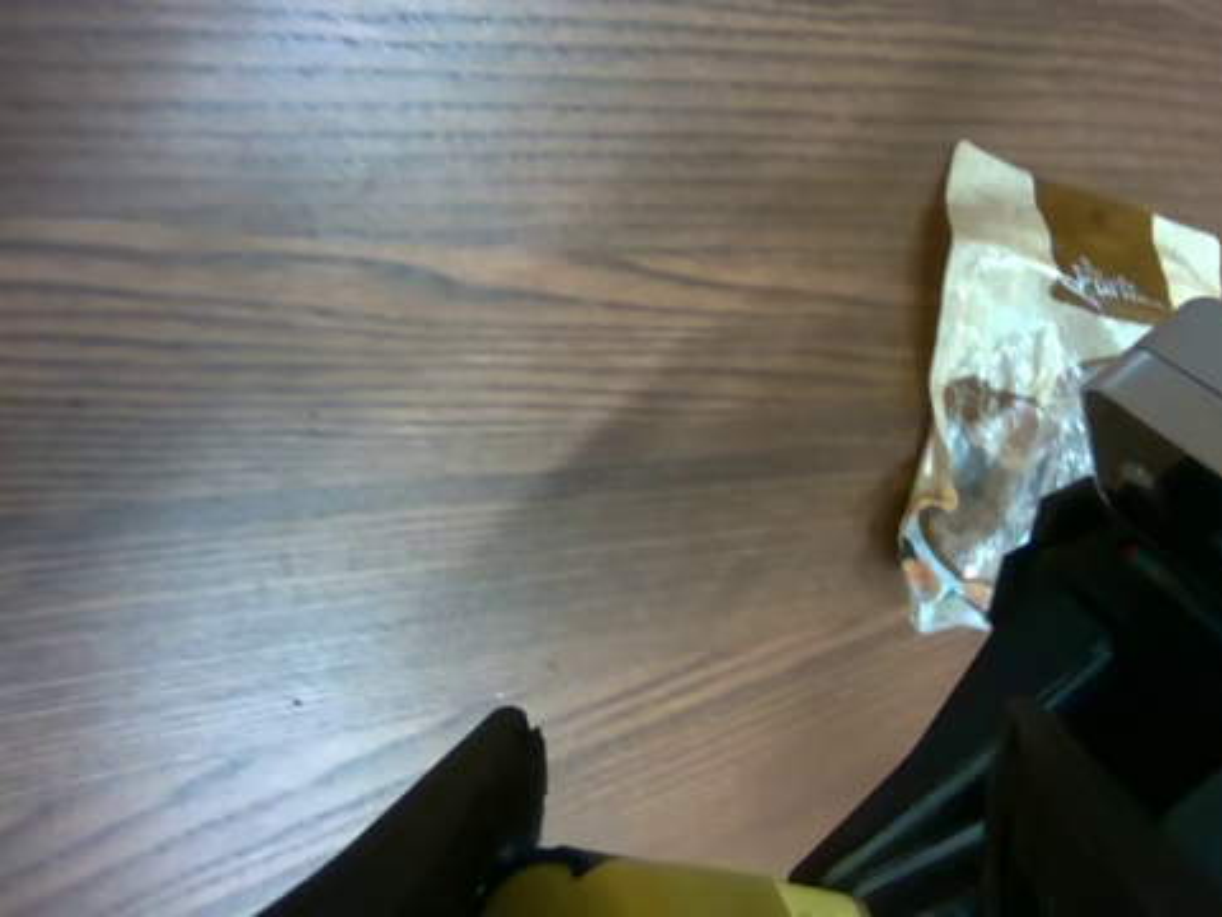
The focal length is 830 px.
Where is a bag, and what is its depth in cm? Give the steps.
Position in the image: (1034, 332)
Opposite edges: (930, 630), (1094, 197)
Size in the image = sqrt((1094 - 930)**2 + (630 - 197)**2) = 463 px
Physical size ~ 20.2 cm
Depth = focal length * physical size / size in the image = 830 * 20.2 / 463 = 36.2 cm
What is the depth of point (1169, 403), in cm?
11.7
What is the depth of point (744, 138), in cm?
27.2
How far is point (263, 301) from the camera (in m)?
0.217
